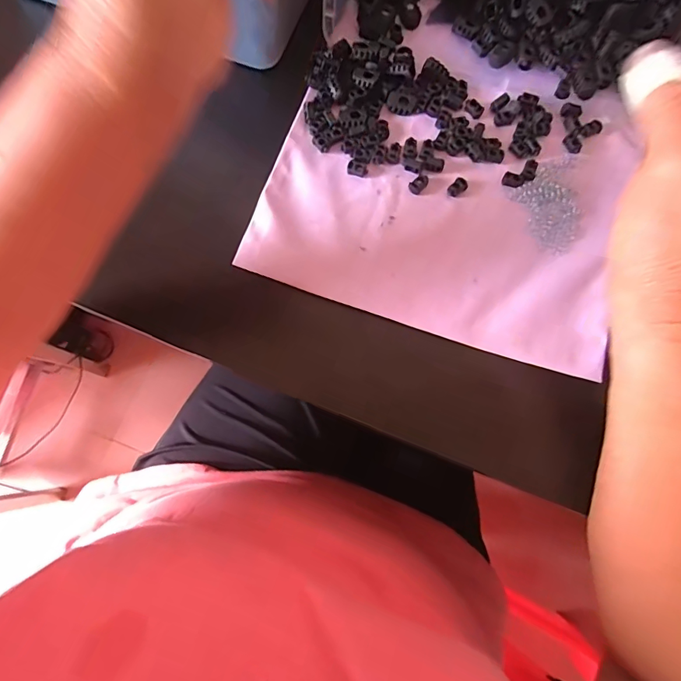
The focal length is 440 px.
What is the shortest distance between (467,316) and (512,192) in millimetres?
104

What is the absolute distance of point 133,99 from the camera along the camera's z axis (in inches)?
6.99

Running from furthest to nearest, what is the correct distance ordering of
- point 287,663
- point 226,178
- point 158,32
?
point 226,178
point 287,663
point 158,32

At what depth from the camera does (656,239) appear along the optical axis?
0.630 ft

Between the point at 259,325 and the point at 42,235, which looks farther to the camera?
the point at 259,325

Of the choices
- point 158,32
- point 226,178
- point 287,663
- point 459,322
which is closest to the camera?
point 158,32

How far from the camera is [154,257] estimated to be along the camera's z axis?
1.046ft

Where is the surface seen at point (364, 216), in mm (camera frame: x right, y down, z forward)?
(18, -92, 323)

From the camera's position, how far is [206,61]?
7.29 inches

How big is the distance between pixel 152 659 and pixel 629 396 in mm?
250

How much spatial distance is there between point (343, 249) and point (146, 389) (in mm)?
912

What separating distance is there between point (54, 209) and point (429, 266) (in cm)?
22.4

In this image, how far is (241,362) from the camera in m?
0.383

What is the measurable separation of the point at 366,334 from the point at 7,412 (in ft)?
2.931

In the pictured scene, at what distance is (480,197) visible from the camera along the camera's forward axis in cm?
32.6

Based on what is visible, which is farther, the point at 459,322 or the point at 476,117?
the point at 476,117

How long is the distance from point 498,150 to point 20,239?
31.4cm

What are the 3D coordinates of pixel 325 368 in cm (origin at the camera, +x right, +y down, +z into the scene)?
(-1.4, 2.6, 40.1)

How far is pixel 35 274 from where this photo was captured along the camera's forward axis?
222 mm

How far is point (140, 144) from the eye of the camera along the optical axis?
19.8 cm

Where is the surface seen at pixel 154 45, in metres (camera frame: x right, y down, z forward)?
(-0.070, -0.111, 0.164)

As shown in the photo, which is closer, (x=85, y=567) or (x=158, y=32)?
(x=158, y=32)

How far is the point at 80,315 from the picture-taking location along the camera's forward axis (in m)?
0.998
